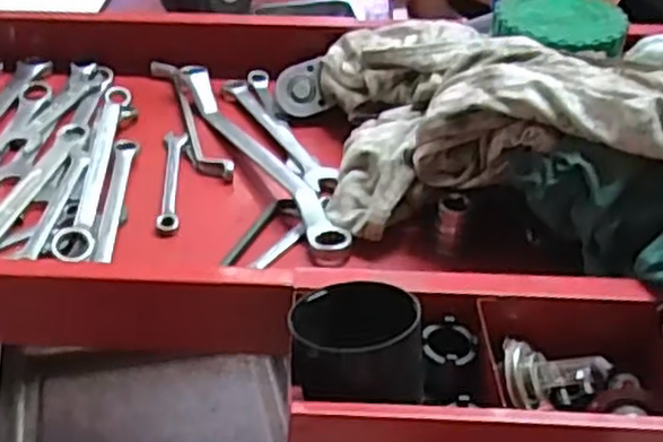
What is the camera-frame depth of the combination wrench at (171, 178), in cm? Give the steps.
Edge pixels: (176, 133), (166, 235)
Real size across the view ~ 7.7 cm
Apparent size = sqrt((176 - 166)**2 + (235 - 133)**2) = 102 px
Focal length ~ 790 px
Depth = focal length * real size / apparent size = 790 * 7.7 / 102 = 59.6 cm
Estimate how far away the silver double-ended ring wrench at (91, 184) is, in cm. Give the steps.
Edge pixels: (129, 90), (65, 261)
Real size across the view ~ 13.6 cm
Apparent size = sqrt((129 - 65)**2 + (261 - 90)**2) = 183 px
Depth = focal length * real size / apparent size = 790 * 13.6 / 183 = 58.7 cm
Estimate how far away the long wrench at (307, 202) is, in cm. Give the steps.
Edge pixels: (184, 66), (343, 263)
Real size across the view ~ 19.3 cm
Apparent size = sqrt((343 - 184)**2 + (263 - 66)**2) = 253 px
Depth = focal length * real size / apparent size = 790 * 19.3 / 253 = 60.3 cm
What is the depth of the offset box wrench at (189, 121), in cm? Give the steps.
Edge pixels: (154, 60), (224, 181)
Real size across the view ~ 11.5 cm
Apparent size = sqrt((224 - 154)**2 + (181 - 60)**2) = 140 px
Depth = focal length * real size / apparent size = 790 * 11.5 / 140 = 64.9 cm
